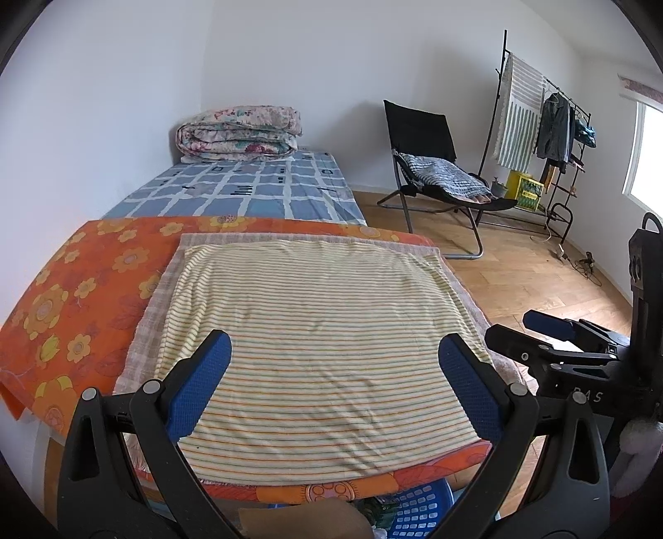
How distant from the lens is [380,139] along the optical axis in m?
1.752

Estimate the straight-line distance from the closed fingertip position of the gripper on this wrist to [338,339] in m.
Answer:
0.258

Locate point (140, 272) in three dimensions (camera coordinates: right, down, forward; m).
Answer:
(-0.409, 0.023, 0.431)

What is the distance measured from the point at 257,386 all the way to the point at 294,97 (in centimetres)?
182.5

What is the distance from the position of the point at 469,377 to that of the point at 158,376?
1.144 ft

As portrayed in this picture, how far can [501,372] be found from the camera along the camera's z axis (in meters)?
0.345

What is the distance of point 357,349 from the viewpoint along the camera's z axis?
0.365 metres

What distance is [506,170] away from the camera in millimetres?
1679

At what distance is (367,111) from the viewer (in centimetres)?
163.1

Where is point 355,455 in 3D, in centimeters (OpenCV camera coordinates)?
(2.6, 22.4, 23.3)

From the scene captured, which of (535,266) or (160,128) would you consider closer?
(160,128)

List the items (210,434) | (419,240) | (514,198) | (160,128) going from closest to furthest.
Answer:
(210,434), (419,240), (160,128), (514,198)

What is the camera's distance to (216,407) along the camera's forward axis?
0.823 ft

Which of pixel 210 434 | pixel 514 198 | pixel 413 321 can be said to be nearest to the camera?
pixel 210 434

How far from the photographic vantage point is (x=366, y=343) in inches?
14.89

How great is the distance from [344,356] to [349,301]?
0.116 metres

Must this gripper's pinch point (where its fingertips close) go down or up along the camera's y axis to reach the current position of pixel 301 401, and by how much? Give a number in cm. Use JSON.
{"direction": "down", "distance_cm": 13.9}

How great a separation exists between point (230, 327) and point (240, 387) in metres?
0.102

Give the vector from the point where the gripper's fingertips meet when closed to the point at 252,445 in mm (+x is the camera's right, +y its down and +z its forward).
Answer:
(-91, 175, 94)

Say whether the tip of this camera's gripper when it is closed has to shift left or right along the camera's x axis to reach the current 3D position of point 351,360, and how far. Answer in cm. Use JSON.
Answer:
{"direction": "right", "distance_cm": 2.7}

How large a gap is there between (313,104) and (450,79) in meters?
1.110

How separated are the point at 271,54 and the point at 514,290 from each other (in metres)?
2.149

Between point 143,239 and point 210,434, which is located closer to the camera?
point 210,434

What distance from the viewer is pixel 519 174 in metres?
1.582

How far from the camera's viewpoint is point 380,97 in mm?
1571

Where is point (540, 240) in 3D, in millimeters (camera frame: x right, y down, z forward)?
(1965, -197, 1816)
